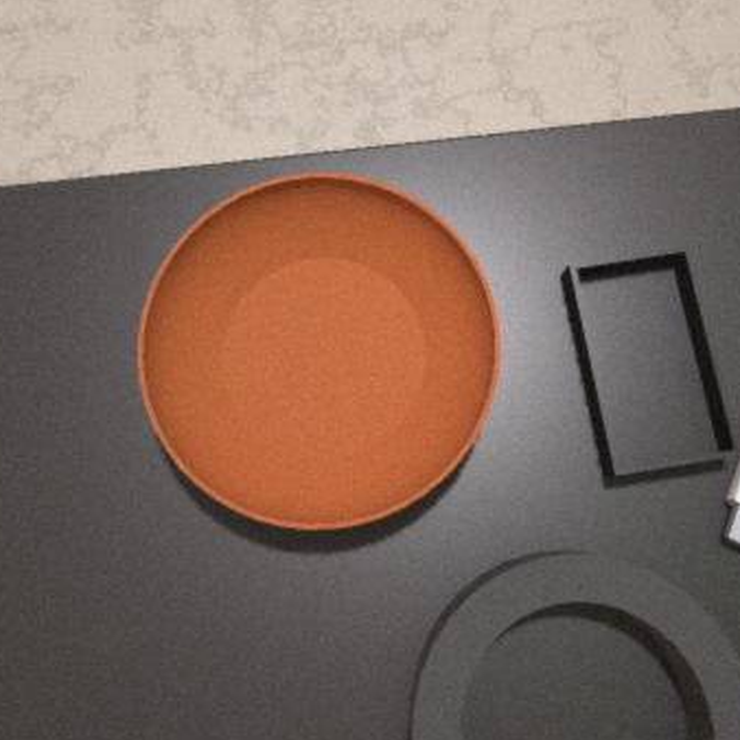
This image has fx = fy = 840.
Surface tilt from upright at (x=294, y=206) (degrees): 40
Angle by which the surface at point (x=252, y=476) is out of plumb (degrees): 50
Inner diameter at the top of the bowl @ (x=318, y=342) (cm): 11.4
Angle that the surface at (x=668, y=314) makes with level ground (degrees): 0
